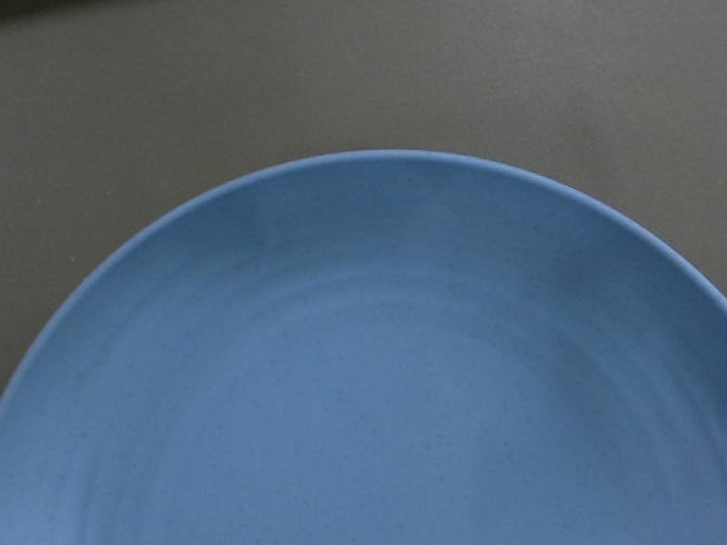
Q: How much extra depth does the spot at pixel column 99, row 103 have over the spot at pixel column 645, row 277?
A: 47 mm.
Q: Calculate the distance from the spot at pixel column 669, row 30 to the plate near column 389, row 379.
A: 140 mm.
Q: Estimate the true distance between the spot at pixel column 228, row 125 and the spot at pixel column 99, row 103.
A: 45 mm.
